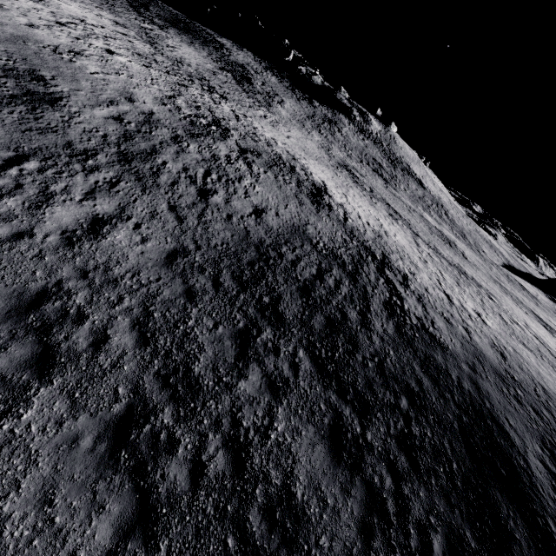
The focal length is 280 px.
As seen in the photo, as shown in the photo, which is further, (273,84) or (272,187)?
(273,84)

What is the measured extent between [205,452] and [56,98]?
1667cm

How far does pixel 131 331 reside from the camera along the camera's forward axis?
7875mm

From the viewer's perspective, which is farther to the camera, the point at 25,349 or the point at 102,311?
the point at 102,311

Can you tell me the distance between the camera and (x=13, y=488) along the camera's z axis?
5.07 metres

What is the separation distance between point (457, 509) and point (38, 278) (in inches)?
548

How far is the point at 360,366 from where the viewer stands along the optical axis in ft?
35.7

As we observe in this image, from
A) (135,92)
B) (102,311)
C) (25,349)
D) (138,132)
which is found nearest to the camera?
(25,349)

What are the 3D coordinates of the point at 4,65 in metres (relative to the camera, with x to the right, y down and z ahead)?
(-12.47, -9.69, 12.69)

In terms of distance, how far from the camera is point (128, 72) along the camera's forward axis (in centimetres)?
1967

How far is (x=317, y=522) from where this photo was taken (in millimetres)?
6727

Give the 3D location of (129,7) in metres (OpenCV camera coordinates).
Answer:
(-24.46, -44.69, 45.91)

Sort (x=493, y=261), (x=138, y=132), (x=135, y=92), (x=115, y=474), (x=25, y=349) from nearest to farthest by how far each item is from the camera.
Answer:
(x=115, y=474), (x=25, y=349), (x=138, y=132), (x=135, y=92), (x=493, y=261)

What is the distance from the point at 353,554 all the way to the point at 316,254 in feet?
37.9

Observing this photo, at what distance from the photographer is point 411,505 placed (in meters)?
7.95

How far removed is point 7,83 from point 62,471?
1569 cm

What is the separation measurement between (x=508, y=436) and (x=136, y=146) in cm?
2137

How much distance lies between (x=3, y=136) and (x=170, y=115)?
1038 centimetres

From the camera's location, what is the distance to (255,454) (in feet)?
23.6

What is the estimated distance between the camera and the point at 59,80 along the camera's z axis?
1423 cm

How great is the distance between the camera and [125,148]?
1338cm

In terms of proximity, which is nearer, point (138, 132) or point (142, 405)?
point (142, 405)

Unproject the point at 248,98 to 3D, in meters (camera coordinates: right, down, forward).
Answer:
(-4.45, -26.66, 41.31)
